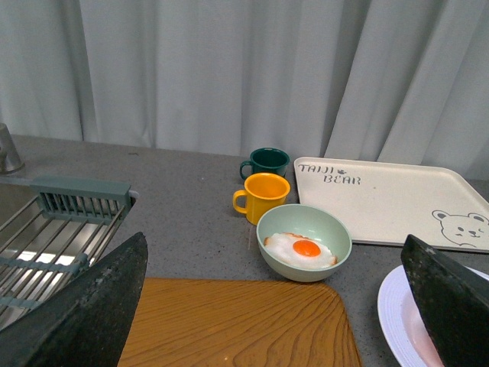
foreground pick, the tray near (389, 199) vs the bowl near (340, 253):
bowl
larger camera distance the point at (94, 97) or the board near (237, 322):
point at (94, 97)
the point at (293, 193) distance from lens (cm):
60.9
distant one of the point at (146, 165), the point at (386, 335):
point at (146, 165)
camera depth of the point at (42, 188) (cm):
59.2
